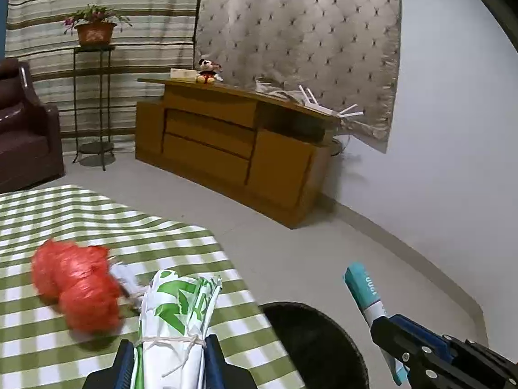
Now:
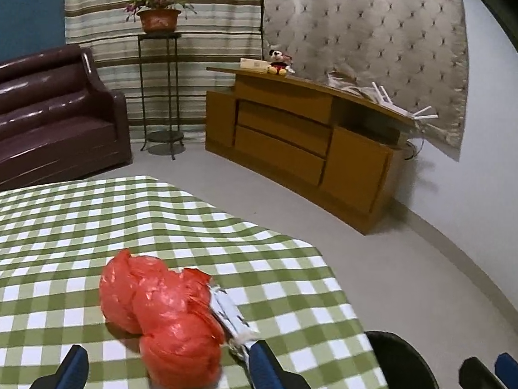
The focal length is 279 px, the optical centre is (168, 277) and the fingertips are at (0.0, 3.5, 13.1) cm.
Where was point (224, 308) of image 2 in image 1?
[123, 275]
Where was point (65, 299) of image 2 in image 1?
[6, 281]
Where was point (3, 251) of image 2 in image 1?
out of view
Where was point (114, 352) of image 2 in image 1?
[44, 315]
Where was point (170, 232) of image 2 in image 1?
[88, 228]
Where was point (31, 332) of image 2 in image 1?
out of view
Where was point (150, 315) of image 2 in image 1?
[64, 277]
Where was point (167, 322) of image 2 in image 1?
[76, 280]
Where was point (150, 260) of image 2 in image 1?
[67, 244]
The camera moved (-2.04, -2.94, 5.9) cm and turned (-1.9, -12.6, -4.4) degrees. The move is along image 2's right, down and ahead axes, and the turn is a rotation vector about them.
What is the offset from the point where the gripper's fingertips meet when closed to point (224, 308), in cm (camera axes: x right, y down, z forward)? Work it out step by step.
Same point in image 1: (123, 275)
Lens distortion: small
Corrected for the turn = (123, 275) rotated by (1.9, 12.6, 4.4) degrees = (185, 265)
Disparity in y = 265 - 308 = -43 px
Pixels from centre = 265 - 277 = -12 px
Depth = (focal length × move down - pixels from centre × move ahead) / disparity = (279 × (-2.94) - (-12) × 5.9) / (-43) = (-820.26 - (-70.8)) / (-43) = -749.46 / (-43) = 17.4 cm
Right of the camera = (x - centre x) × depth / focal length = (224 - 168) × 17.4 / 279 = 3.5 cm
Down from the camera = (y - centre y) × depth / focal length = (308 - 277) × 17.4 / 279 = 1.9 cm
From the fingertips = (right, down, depth) - fingertips = (3.5, 1.9, 17.4) - (0.0, 3.5, 13.1) = (3.5, -1.6, 4.3) cm
Between the fingers? no
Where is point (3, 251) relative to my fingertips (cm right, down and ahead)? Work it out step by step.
Same point in image 1: out of view, so can't triangulate
Depth ≈ 26.7 cm
Right of the camera ≈ -18.1 cm
Down from the camera ≈ -2.9 cm
From the fingertips = (right, down, depth) - fingertips = (-18.1, -2.9, 26.7) - (0.0, 3.5, 13.1) = (-18.1, -6.4, 13.6) cm
Between the fingers? no
